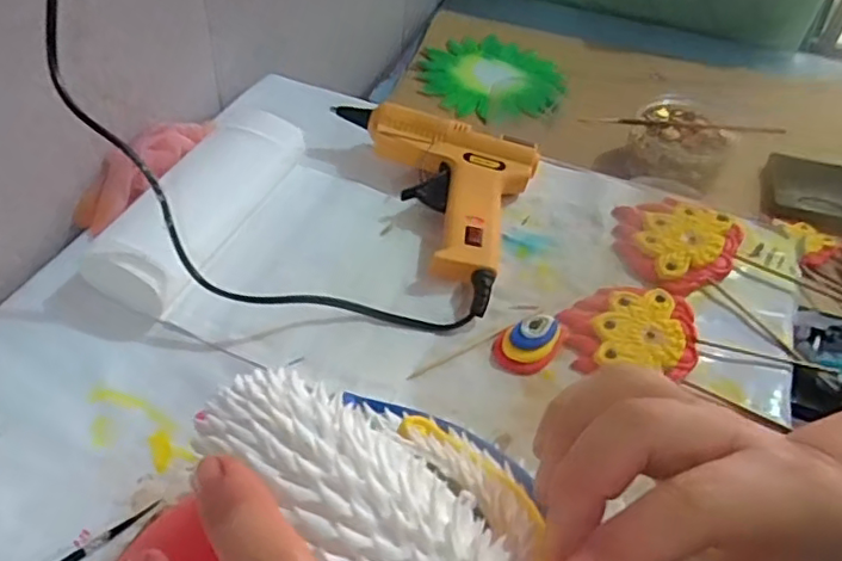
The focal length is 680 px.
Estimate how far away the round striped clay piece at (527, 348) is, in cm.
37.9
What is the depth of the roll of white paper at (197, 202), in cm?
42.8
